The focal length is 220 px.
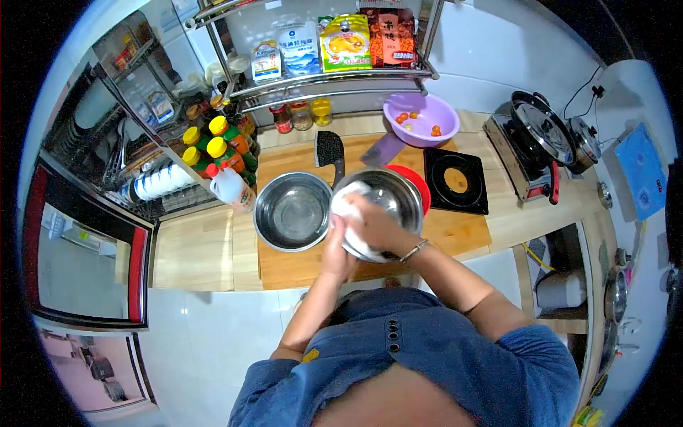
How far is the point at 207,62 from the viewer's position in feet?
1.369

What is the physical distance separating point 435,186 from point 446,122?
0.978ft

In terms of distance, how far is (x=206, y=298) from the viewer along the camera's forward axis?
4.369 ft

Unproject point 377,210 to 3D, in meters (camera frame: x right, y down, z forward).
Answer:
(0.041, -0.006, 0.344)

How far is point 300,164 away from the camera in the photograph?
0.713 meters

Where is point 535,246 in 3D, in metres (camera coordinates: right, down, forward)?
(1.450, 0.250, 1.255)

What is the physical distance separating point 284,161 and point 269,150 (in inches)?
2.78

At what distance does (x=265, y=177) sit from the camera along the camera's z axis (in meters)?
0.680

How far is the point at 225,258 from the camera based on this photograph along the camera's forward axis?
59.2 centimetres

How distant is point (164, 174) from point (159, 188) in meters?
0.066

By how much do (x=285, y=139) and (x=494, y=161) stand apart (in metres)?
0.831

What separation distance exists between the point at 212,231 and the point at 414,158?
2.377 ft

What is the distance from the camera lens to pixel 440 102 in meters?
0.705

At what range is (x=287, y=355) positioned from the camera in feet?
0.971

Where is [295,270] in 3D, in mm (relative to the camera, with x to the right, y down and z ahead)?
(-157, 158, 591)

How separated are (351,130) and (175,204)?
73.6cm

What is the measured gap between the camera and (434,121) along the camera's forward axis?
0.736 meters

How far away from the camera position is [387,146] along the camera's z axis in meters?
0.745
